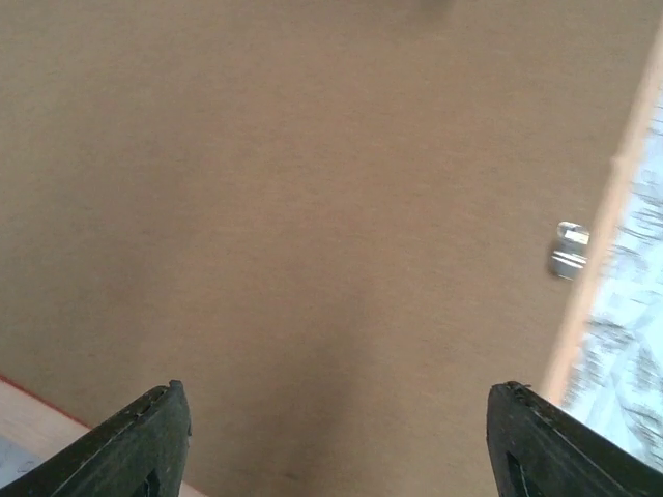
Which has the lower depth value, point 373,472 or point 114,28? point 373,472
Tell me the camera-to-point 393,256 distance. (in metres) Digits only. 0.170
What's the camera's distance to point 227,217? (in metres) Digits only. 0.178
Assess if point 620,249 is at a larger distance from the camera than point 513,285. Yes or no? yes
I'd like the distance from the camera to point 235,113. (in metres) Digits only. 0.191
